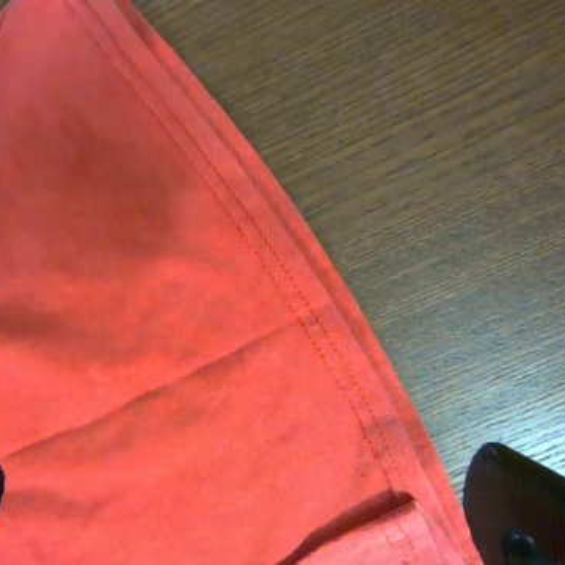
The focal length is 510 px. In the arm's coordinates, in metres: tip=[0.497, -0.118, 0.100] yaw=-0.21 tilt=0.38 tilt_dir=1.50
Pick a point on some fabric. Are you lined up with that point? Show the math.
Fabric: pixel (41, 281)
Where the gripper would land: (246, 358)
Error right in the picture ≈ -0.081 m
Error up in the picture ≈ 0.029 m
Picture right, in the arm's axes = (cos(yaw), sin(yaw)) = (cos(-0.21), sin(-0.21)) = (0.978, -0.208)
Picture up, in the arm's axes = (-sin(yaw), cos(yaw)) = (0.208, 0.978)
Move = error right × picture right + error up × picture up = -0.081 × (0.978, -0.208) + 0.029 × (0.208, 0.978) = (-0.073, 0.045) m
Target = tip + move = (0.497, -0.118) + (-0.073, 0.045) = (0.424, -0.073) m
Length of the move = √((-0.073)² + 0.045²) = 0.086 m
Lined up (within 0.02 m)? 0.086 ≥ 0.02, so no
